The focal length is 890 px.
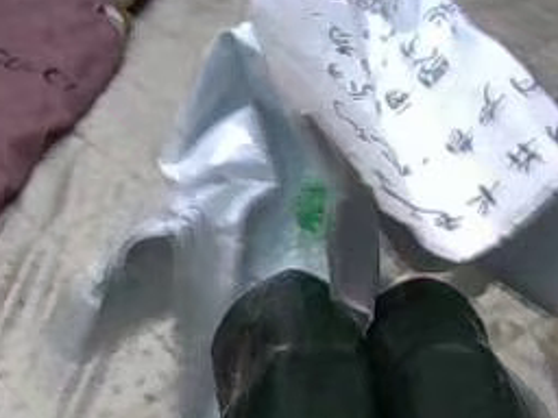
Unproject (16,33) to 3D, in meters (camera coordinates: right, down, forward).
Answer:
(-0.252, -0.166, 0.862)

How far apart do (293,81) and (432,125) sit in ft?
0.066

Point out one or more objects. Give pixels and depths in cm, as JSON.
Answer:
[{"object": "crumpled white printed paper", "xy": [458, 162], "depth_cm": 11.1}]

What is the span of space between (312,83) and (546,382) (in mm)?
479

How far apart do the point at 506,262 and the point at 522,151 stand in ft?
0.045

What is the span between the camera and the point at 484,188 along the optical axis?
10.7 centimetres

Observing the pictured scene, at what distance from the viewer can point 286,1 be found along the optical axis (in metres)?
0.130

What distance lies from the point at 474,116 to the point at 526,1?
1.016 m

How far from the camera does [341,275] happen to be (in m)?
0.107

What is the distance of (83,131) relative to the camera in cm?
78.0

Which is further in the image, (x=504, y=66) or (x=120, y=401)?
(x=120, y=401)

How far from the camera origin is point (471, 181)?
109 mm

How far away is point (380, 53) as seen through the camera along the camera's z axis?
12.5 cm

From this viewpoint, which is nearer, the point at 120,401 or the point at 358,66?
the point at 358,66

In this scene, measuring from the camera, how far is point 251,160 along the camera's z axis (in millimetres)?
127

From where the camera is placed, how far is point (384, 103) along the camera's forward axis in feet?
0.392

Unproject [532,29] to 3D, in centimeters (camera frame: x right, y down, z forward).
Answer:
(28.0, -19.7, 99.7)
